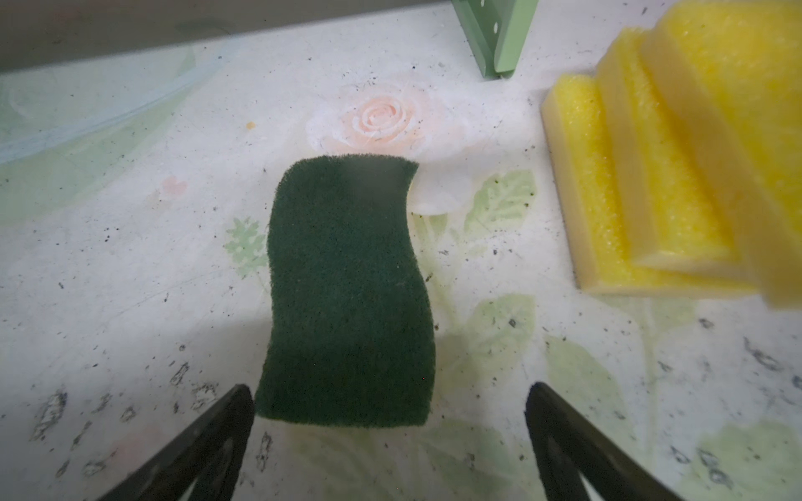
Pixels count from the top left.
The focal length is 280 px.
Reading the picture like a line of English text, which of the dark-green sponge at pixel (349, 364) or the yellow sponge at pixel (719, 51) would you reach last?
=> the yellow sponge
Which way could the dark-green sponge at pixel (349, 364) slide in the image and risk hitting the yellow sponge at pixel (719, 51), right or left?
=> right
